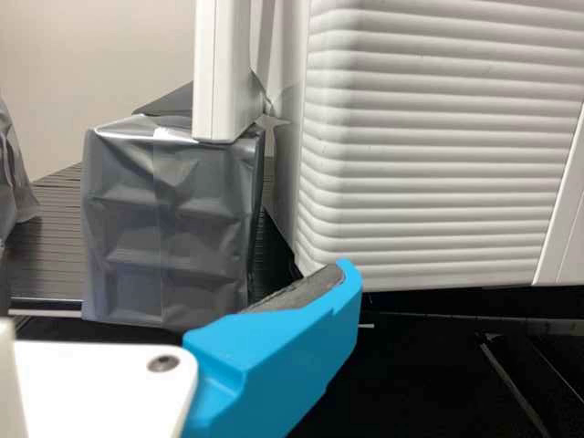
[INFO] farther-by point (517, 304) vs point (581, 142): 8.5 cm.
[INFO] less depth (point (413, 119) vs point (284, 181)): Point (413, 119).
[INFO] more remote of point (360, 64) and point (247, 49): Point (247, 49).
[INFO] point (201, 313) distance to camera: 23.1 cm.
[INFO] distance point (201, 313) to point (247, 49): 14.7 cm.
